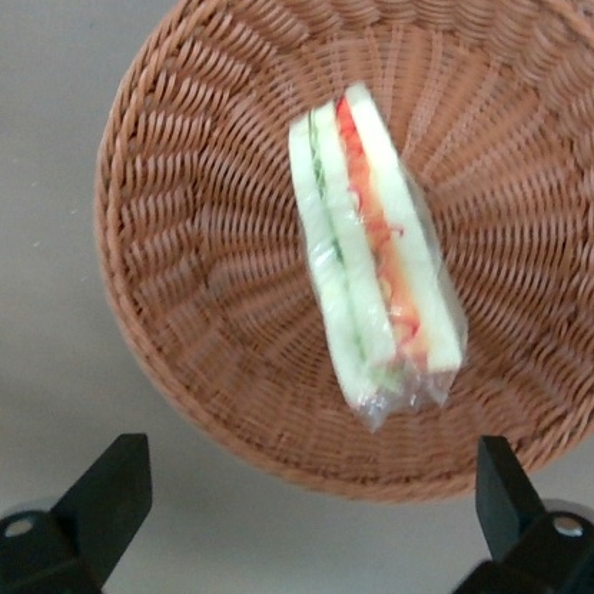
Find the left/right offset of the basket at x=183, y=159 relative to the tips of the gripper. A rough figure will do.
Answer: About 8 centimetres to the left.
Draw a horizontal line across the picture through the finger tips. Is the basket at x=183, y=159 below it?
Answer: No.
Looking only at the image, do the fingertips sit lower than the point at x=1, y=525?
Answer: No.
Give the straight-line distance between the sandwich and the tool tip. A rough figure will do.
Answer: 9 centimetres away.
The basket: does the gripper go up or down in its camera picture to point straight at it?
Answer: Nudge it up.
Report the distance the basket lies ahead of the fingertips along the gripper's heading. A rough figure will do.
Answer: 16 centimetres from the fingertips.
